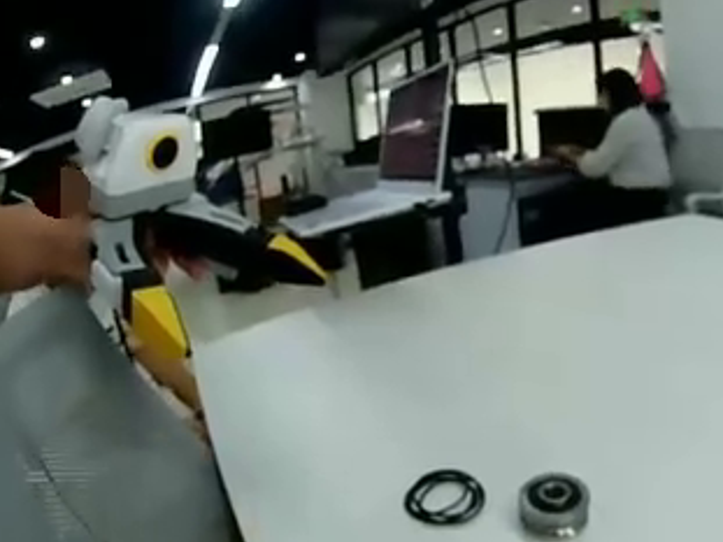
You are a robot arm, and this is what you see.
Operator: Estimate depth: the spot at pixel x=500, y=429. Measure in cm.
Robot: That's 34.6 cm.
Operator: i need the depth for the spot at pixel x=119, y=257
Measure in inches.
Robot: 10.9 in.
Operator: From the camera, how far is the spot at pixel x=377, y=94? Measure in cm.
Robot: I'd say 482.4 cm.
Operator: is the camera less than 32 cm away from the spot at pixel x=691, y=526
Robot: yes
